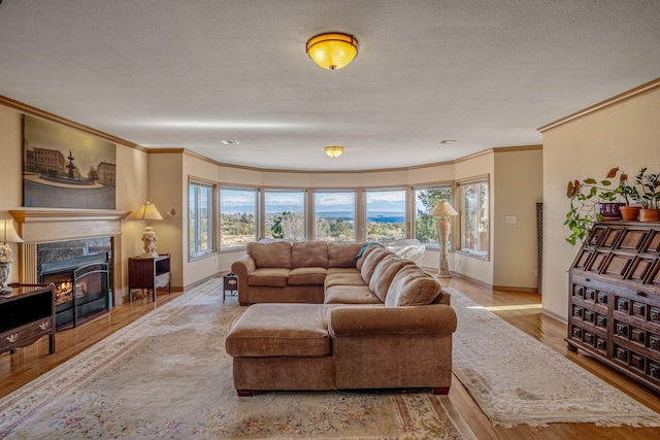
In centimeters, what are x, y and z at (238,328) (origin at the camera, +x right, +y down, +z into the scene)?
(-69, 82, 279)

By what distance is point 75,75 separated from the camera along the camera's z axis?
3047 mm

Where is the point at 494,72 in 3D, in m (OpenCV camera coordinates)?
(1.34, -1.20, 3.00)

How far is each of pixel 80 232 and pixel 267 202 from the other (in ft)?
15.3

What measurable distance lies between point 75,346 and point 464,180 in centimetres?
689

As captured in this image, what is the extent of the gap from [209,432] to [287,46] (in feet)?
8.40

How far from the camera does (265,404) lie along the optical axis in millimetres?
2602

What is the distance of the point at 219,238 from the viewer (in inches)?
312

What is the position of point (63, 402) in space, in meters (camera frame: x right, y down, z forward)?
(-1.90, 1.30, 2.62)

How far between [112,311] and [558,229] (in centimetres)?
601

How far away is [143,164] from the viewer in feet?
20.7

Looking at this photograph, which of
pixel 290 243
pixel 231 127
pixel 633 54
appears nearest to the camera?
pixel 633 54

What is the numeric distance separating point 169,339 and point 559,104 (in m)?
4.82

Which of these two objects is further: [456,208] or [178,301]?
[456,208]

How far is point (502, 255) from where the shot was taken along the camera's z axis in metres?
6.37

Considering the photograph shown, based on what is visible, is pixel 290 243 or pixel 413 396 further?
pixel 290 243

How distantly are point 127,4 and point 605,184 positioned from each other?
4335mm

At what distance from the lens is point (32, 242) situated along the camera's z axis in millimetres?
3961

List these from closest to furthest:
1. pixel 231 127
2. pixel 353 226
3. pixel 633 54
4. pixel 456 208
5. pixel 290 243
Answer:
pixel 633 54 < pixel 231 127 < pixel 290 243 < pixel 456 208 < pixel 353 226

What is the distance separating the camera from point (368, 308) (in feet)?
9.14

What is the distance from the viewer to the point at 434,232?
27.9ft

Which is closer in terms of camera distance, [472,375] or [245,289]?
[472,375]

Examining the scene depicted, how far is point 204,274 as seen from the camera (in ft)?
23.9
